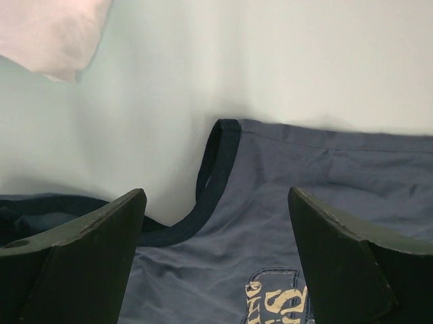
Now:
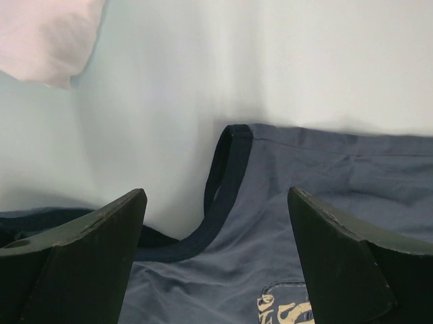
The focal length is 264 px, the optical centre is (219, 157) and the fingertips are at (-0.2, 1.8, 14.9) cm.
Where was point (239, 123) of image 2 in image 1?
[229, 118]
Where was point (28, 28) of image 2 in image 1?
[40, 26]
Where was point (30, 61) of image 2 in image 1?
[41, 54]
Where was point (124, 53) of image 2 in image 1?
[124, 52]
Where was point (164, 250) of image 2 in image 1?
[157, 234]
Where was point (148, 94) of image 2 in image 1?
[145, 89]
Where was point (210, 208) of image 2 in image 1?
[201, 195]
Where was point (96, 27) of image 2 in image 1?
[100, 28]
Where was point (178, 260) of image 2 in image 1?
[171, 244]
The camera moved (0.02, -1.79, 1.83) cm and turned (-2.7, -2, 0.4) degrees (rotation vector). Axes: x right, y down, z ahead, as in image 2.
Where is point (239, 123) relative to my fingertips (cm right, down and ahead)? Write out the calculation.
In image 1: (229, 118)
Lens distortion: small
With the camera's turn undone = (229, 118) rotated by (2.7, 2, -0.4) degrees = (238, 105)
Shift in y = 105 - 123 = -18 px
Pixels from centre = 105 - 157 = -52 px
Depth = (focal length * move down - pixels from centre * move ahead) / shift = (264 * (-1.79) - (-52) * 1.83) / (-18) = (-472.56 - (-95.16)) / (-18) = -377.4 / (-18) = 21.0 cm
Right of the camera = (x - centre x) * depth / focal length = (239 - 219) * 21.0 / 264 = 1.6 cm
Down from the camera = (y - centre y) * depth / focal length = (123 - 157) * 21.0 / 264 = -2.7 cm
Offset = (right, down, depth) - fingertips = (1.6, -2.7, 21.0) - (-0.2, 1.8, 14.9) = (1.8, -4.5, 6.1) cm
Between the fingers? no
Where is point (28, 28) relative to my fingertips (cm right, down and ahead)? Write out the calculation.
In image 1: (40, 26)
Lens distortion: small
With the camera's turn undone = (40, 26) rotated by (2.7, 2, -0.4) degrees = (48, 15)
Shift in x = 48 - 28 = 20 px
Pixels from centre = 48 - 219 = -171 px
Depth = (focal length * move right - pixels from centre * move ahead) / shift = (264 * 0.02 - (-171) * 1.83) / 20 = (5.28 - (-312.93)) / 20 = 318.21 / 20 = 15.9 cm
Right of the camera = (x - centre x) * depth / focal length = (28 - 219) * 15.9 / 264 = -11.5 cm
Down from the camera = (y - centre y) * depth / focal length = (28 - 157) * 15.9 / 264 = -7.8 cm
Offset = (right, down, depth) - fingertips = (-11.5, -7.8, 15.9) - (-0.2, 1.8, 14.9) = (-11.3, -9.6, 1.0) cm
Between the fingers? no
